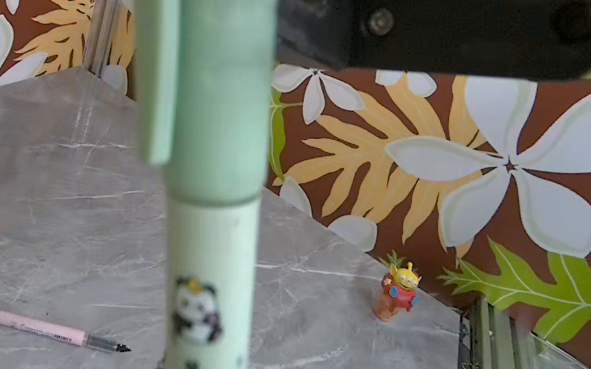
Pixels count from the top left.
Prompt: Give me the depth of point 415,17.
Response: approximately 4.7 in

Prompt: please estimate depth for the pale green pen located at 208,337
Response: approximately 2.4 in

Prompt: Estimate how far from the lens point 539,36 is.
Response: approximately 4.3 in

Prompt: Which is at a greater distance from the camera, point 487,332 or point 18,205?
Response: point 487,332

Prompt: From the camera, how far is point 370,304?
Response: approximately 25.0 in

